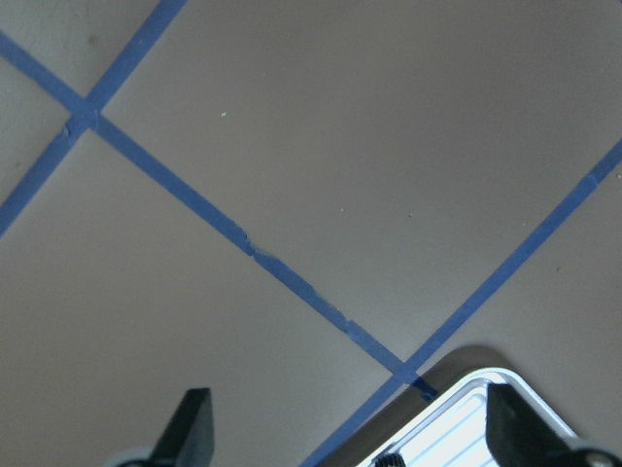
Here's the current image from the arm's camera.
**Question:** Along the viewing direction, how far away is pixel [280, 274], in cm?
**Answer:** around 27cm

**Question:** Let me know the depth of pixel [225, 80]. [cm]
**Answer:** around 24cm

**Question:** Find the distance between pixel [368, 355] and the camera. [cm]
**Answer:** around 29cm

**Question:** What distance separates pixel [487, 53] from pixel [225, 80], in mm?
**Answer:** around 143mm

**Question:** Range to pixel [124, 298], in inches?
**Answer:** around 11in

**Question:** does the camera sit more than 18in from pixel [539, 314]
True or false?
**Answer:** false

